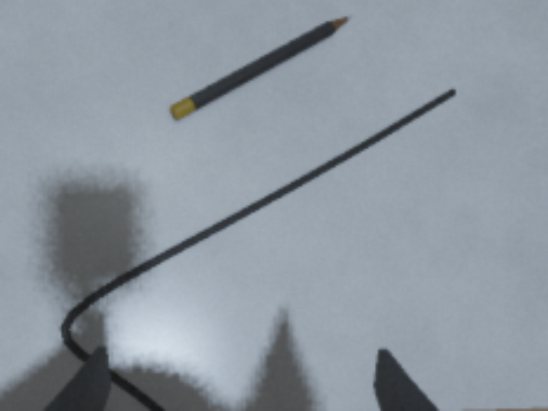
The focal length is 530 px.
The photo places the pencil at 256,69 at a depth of 25 cm.
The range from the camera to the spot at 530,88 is 30 cm.
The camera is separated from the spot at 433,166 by 28 cm.
